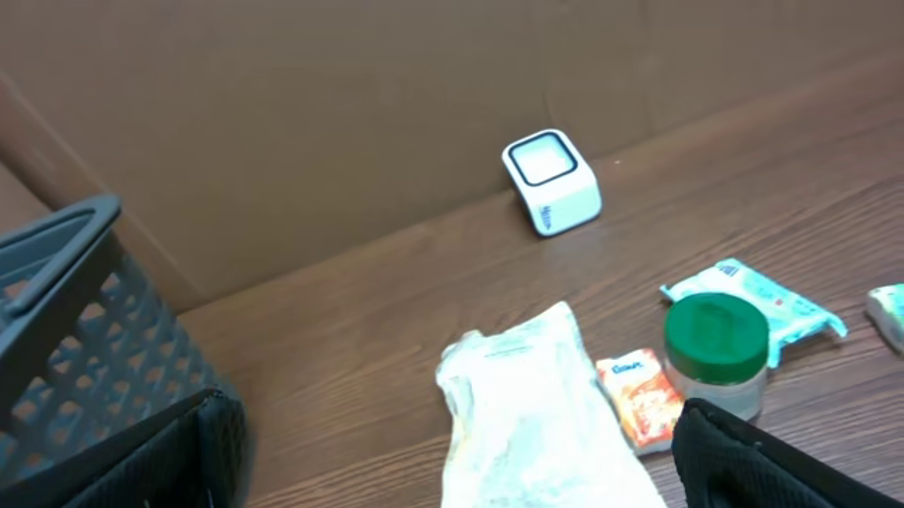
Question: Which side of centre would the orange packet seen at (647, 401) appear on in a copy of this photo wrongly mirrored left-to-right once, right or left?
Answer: left

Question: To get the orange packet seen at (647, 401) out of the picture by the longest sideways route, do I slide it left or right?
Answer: left

